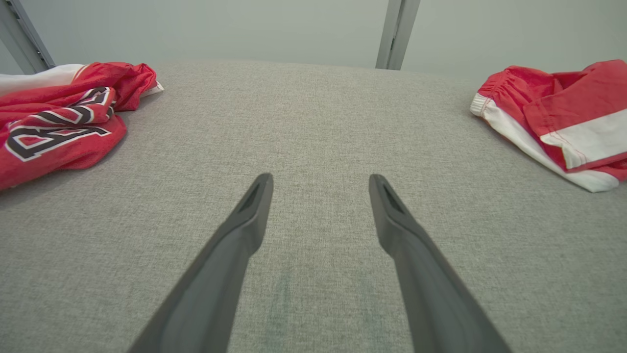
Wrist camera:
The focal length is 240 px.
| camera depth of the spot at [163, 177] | 19.0 centimetres |
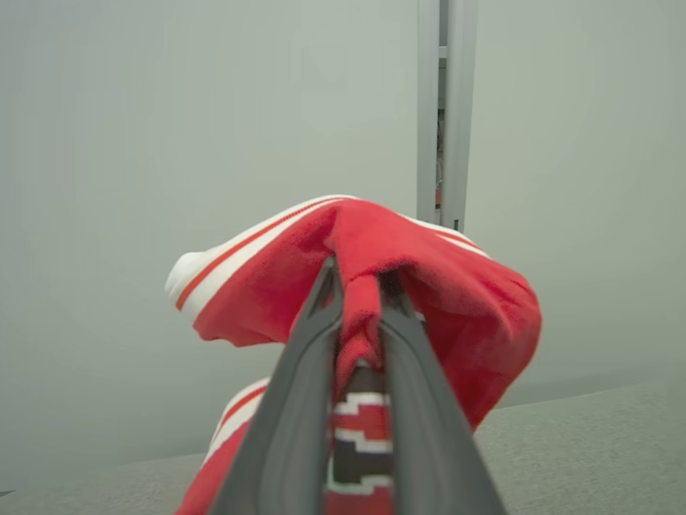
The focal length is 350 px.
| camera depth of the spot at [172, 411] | 60.5 centimetres |
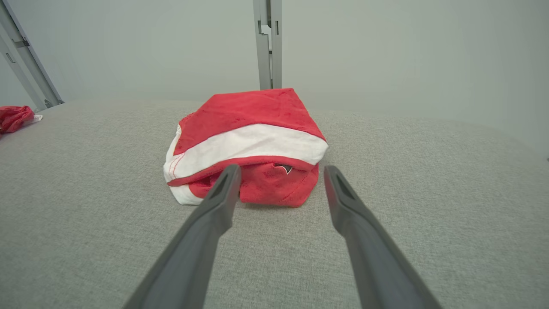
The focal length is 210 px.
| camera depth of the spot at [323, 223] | 19.9 centimetres |
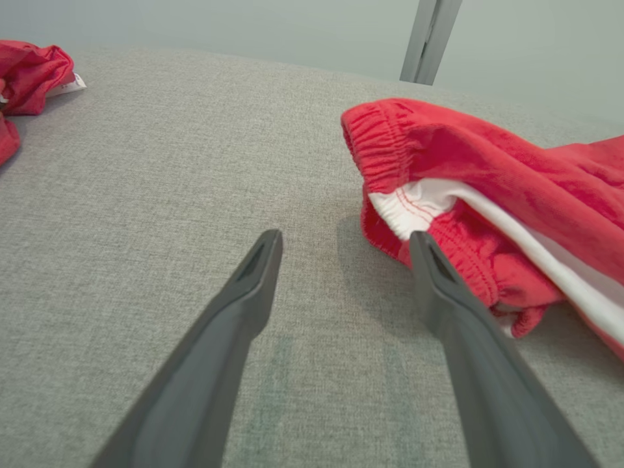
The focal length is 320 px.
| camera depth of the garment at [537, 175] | 10.8 centimetres |
